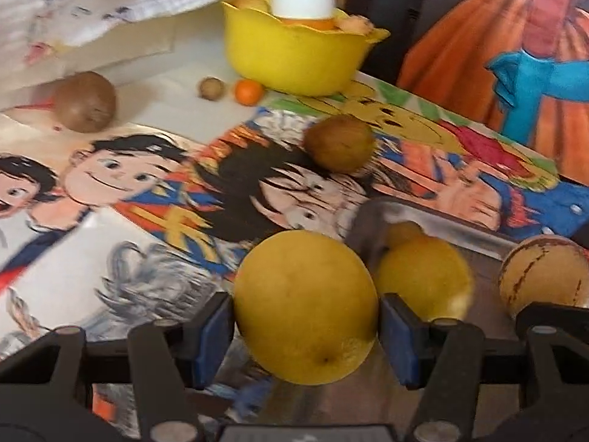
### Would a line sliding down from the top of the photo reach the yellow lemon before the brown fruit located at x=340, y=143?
no

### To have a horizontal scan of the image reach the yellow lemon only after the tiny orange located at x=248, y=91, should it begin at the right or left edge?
left

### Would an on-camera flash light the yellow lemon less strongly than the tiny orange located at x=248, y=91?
no

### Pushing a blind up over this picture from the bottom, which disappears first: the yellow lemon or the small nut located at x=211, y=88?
the yellow lemon

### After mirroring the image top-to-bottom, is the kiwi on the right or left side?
left

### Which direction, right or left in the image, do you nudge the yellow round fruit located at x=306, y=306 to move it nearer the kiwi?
left

